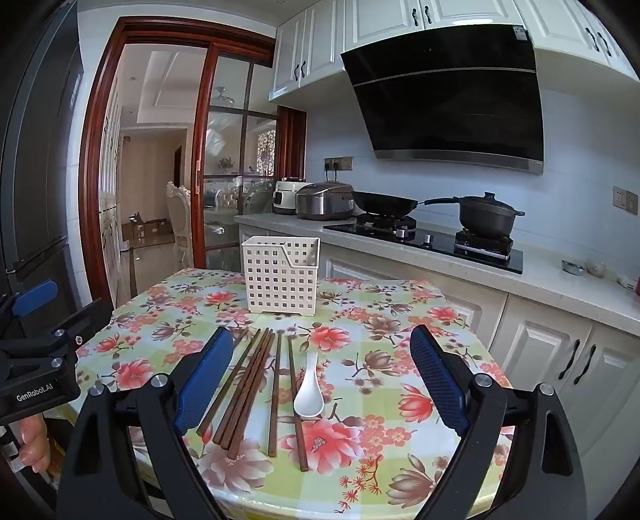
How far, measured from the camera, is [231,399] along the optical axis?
0.27 meters

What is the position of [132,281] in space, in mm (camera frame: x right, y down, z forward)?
(-2309, 200, 2365)

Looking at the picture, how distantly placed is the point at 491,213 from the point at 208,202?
159.9cm

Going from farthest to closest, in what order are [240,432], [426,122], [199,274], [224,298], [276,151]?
[276,151], [426,122], [199,274], [224,298], [240,432]

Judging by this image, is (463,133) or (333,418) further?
(463,133)

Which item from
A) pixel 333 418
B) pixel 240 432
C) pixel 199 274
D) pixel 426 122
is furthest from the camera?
pixel 426 122

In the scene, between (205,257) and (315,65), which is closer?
(315,65)

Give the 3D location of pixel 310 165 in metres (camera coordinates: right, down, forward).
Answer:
(-0.087, -0.760, 1.784)

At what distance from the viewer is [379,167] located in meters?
1.36

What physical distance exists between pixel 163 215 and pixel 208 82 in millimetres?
4893

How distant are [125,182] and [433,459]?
6.24 metres

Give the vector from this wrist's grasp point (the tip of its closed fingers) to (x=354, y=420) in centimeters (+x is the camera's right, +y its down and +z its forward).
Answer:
(3.8, 14.8, 12.1)

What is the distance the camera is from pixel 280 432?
22.8 cm

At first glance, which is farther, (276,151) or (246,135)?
(276,151)

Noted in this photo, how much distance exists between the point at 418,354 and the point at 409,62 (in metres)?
1.17

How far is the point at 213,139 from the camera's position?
1.41m

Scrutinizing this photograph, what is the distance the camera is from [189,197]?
217.2 centimetres

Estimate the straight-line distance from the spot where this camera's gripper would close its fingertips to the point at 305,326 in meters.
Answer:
0.34

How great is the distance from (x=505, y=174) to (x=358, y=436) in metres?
1.20

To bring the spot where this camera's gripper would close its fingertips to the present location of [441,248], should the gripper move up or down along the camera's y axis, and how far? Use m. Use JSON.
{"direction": "up", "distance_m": 0.092}

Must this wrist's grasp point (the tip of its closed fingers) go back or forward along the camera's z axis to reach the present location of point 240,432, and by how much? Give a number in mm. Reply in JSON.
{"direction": "forward", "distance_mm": 88}

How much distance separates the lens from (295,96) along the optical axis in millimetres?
1366

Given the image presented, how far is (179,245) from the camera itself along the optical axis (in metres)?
2.48

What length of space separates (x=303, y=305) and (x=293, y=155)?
5.336ft

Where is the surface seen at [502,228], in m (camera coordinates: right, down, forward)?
(0.616, -0.123, 0.672)

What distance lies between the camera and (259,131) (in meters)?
1.64

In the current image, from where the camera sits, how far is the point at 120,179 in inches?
148.56
